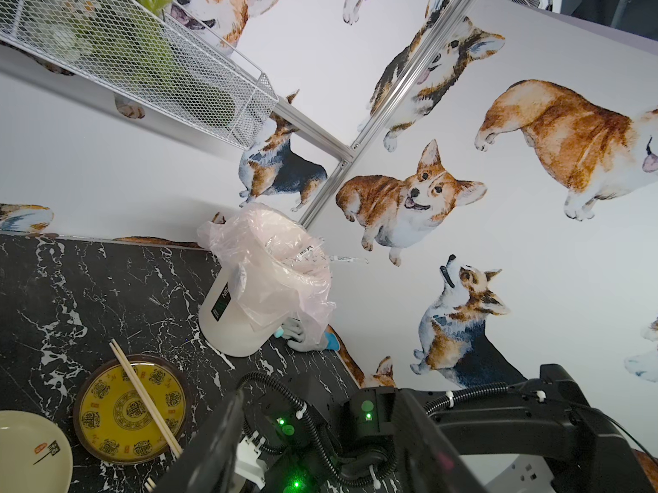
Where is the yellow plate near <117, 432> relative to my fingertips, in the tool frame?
0.269m left, then 0.290m down, then 0.172m forward
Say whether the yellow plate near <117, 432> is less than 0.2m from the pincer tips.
No
